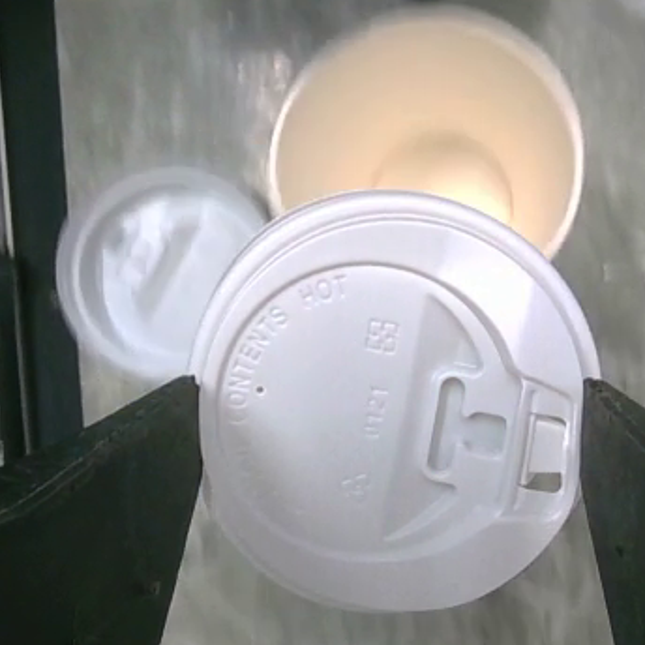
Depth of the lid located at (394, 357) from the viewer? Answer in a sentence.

The depth of the lid located at (394, 357) is 141 millimeters.

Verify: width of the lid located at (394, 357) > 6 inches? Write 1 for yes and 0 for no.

0

